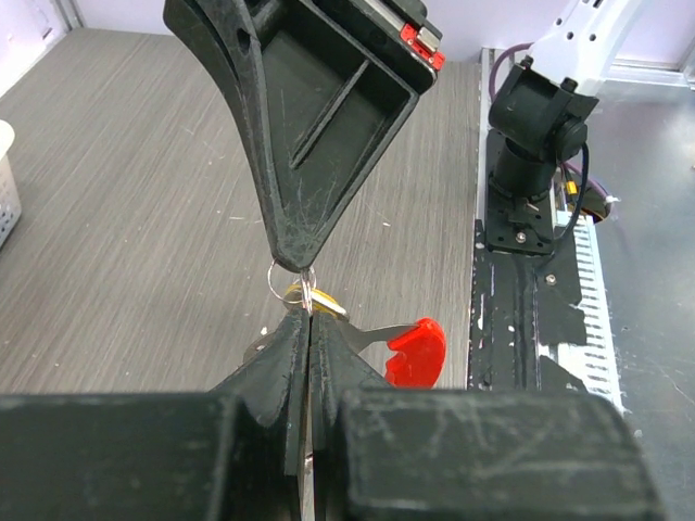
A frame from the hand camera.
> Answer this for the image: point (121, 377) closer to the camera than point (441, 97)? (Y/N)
Y
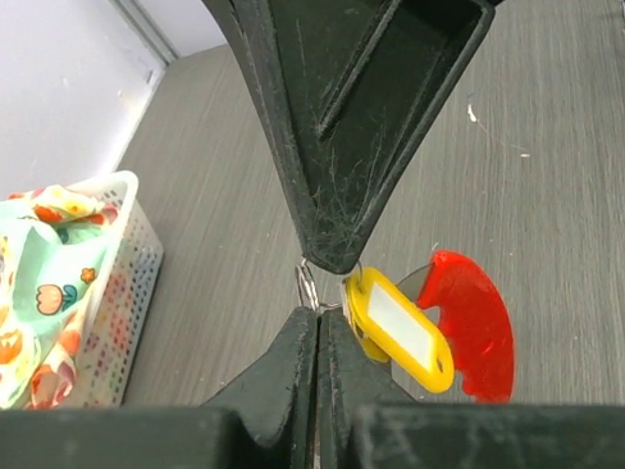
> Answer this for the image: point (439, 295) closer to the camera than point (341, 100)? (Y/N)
N
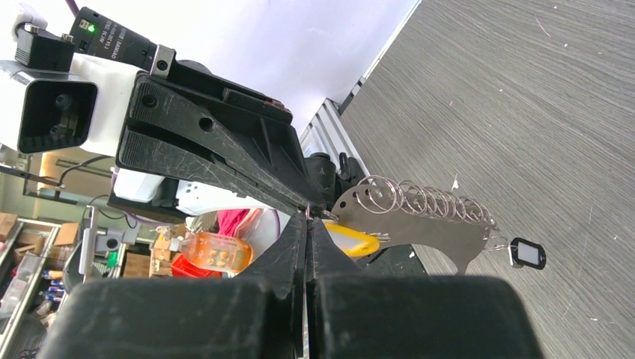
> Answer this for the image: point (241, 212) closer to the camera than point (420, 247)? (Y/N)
N
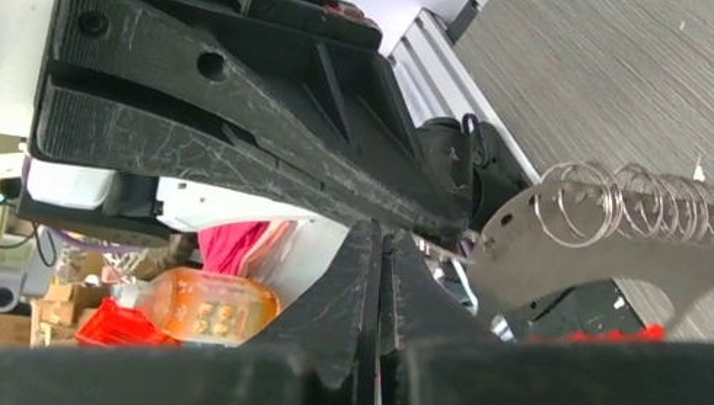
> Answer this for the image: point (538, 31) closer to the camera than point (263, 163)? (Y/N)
N
